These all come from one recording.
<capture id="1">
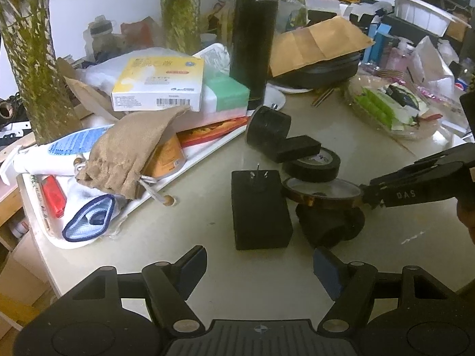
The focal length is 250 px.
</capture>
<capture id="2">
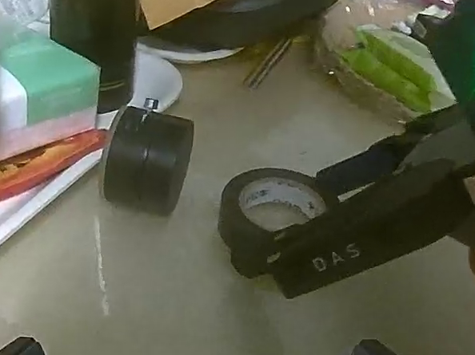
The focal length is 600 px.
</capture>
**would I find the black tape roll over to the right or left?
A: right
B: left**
B

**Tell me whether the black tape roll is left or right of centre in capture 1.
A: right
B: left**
A

